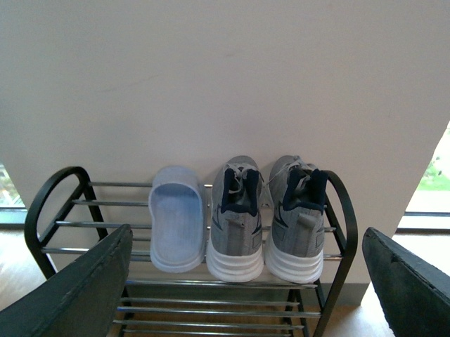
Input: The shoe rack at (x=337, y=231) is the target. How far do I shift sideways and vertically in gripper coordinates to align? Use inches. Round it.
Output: Move 7 in to the right and 9 in down.
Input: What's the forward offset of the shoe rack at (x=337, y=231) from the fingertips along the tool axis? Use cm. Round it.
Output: The shoe rack at (x=337, y=231) is 26 cm ahead.
